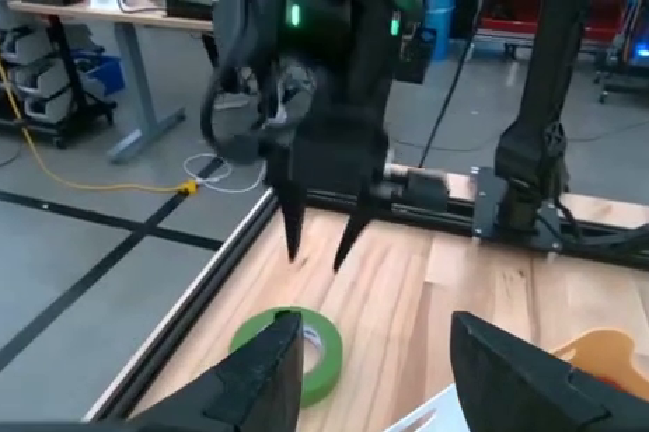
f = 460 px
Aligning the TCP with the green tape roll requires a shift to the left.
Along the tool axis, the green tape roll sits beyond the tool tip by 34.5 centimetres.
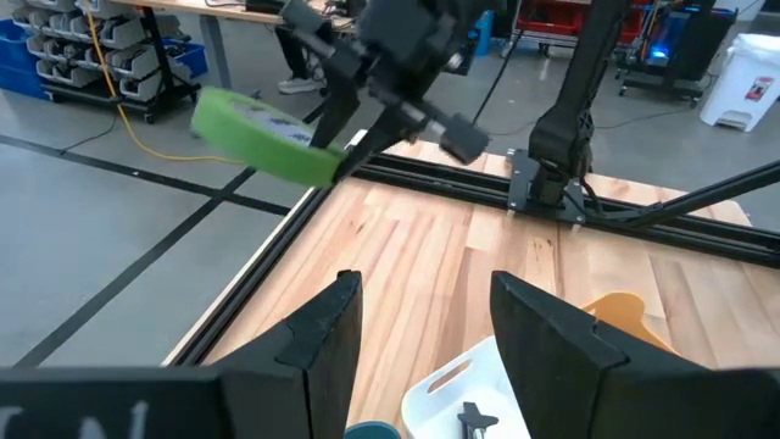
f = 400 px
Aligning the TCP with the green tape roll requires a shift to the left.
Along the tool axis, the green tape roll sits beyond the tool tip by 16.0 centimetres.
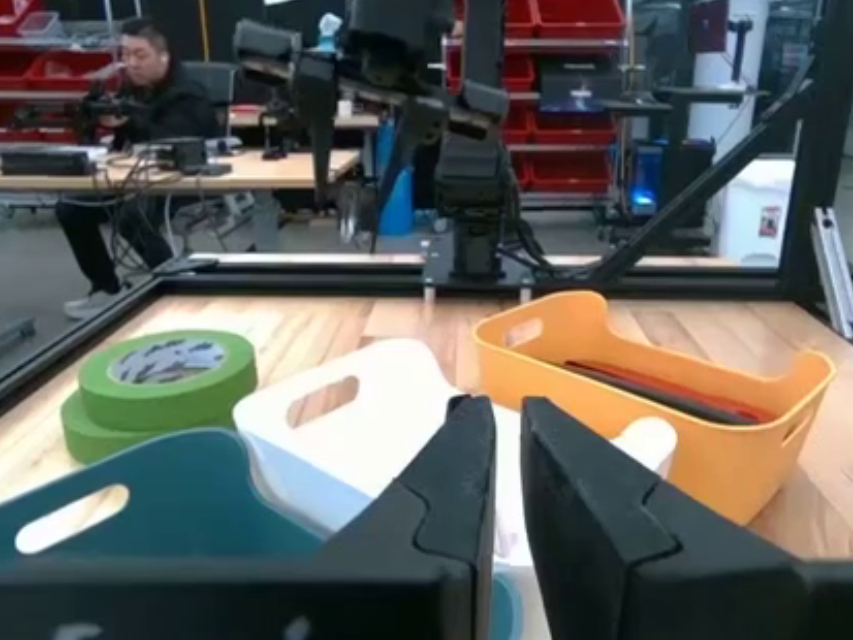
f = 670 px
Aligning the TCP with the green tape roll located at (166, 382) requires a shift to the left.
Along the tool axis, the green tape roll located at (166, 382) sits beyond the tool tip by 30.8 centimetres.
